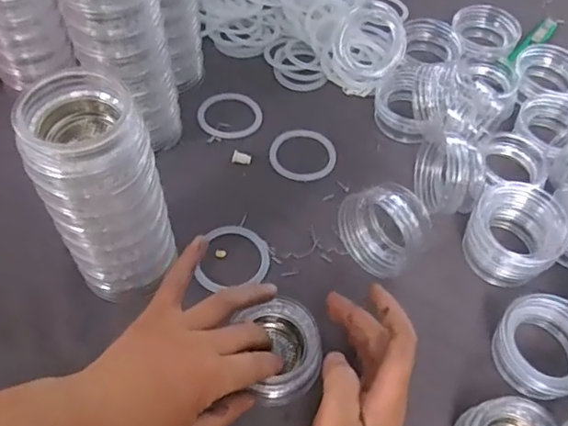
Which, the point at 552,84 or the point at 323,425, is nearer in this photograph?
the point at 323,425

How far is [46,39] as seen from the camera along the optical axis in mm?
485

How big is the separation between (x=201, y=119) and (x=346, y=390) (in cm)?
29.8

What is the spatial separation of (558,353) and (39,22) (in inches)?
19.06

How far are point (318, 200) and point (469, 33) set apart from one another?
27.0 cm

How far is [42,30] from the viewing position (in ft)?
1.57

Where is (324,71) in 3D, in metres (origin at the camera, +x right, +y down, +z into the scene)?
(0.041, -0.142, 0.558)

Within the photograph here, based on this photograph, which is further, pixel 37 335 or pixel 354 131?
pixel 354 131

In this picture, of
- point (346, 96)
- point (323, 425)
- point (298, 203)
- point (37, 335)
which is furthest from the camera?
point (346, 96)

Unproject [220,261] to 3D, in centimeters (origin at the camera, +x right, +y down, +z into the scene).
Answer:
(-4.9, 3.7, 43.8)

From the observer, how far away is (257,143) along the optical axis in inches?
20.01

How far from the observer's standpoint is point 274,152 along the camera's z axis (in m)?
0.50

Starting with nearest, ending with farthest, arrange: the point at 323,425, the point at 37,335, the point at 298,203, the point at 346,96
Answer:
the point at 323,425, the point at 37,335, the point at 298,203, the point at 346,96

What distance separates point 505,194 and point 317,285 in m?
0.16

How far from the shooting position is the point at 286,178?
49.0 cm

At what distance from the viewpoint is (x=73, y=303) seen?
41.4 cm

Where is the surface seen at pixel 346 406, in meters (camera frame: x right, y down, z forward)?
(0.035, 0.106, 0.309)

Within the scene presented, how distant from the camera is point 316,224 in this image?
0.47 metres

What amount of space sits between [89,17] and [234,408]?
0.919ft

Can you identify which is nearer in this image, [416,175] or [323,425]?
[323,425]

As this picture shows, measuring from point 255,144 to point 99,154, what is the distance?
0.21 metres

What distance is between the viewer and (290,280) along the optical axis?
43.5 centimetres

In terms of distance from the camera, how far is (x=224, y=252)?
44.2 centimetres
